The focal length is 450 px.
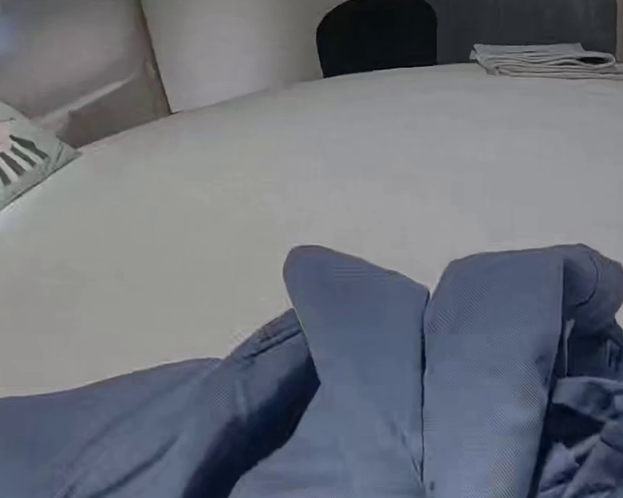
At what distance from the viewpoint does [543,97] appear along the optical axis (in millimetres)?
649

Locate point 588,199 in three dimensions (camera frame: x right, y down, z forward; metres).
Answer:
(0.202, -0.049, 0.300)

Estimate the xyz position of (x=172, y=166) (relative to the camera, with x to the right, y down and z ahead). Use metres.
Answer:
(-0.203, -0.127, 0.659)

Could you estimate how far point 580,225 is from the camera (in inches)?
10.44

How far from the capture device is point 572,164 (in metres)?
0.368

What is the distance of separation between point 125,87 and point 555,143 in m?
2.560

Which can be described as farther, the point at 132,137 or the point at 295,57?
the point at 295,57

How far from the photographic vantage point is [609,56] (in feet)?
2.648

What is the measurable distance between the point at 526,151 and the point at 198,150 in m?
0.489

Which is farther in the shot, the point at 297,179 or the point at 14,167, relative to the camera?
the point at 14,167

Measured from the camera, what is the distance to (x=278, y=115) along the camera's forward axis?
0.819 metres

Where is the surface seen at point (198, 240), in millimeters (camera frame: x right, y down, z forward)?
(-91, -10, 368)

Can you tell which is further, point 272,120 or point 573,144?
point 272,120

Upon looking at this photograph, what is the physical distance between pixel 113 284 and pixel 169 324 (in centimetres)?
10.6

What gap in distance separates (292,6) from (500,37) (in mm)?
1200

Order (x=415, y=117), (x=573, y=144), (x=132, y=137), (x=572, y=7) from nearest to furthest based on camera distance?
(x=573, y=144)
(x=415, y=117)
(x=132, y=137)
(x=572, y=7)

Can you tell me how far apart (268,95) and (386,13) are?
0.915 metres

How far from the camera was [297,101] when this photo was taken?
937 millimetres

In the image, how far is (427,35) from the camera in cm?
169.5

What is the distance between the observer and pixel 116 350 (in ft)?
0.839

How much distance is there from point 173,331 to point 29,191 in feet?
3.388

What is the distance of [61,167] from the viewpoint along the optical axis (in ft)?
3.856

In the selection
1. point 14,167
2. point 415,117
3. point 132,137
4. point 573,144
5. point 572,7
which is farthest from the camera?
point 572,7
